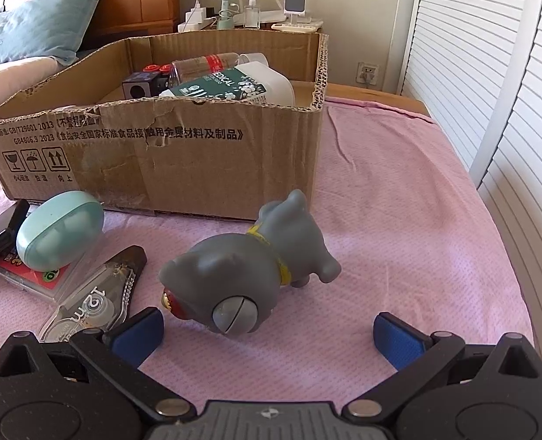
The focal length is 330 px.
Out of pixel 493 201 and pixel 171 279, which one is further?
pixel 493 201

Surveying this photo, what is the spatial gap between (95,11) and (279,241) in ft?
4.124

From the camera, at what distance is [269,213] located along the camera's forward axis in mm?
125

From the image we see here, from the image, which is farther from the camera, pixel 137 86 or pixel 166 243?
pixel 137 86

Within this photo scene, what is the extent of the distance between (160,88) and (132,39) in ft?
0.409

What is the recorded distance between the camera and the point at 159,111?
0.148 meters

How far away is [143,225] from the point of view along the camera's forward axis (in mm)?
194

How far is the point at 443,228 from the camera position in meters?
0.199

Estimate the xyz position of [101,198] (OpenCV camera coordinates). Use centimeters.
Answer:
(-11.2, -1.6, 19.4)

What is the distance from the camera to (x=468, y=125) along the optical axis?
611mm

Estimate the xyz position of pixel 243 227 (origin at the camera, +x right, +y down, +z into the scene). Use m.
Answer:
(-0.017, 0.005, 0.195)

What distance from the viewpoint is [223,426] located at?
0.160 feet

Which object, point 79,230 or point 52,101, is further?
point 52,101

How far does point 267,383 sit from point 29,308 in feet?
0.465

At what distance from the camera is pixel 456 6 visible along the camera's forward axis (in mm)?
606

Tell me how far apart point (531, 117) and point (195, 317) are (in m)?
0.509

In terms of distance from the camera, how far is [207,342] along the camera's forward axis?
0.461 feet

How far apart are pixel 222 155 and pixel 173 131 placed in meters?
0.029

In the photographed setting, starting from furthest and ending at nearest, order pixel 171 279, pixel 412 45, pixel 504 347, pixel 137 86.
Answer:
pixel 412 45 > pixel 137 86 > pixel 171 279 > pixel 504 347

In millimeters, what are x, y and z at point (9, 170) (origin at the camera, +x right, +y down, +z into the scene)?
(-198, -41, 186)

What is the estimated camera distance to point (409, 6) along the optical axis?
92.7 centimetres

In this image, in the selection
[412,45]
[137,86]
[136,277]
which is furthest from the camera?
[412,45]

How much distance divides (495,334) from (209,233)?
0.175 meters
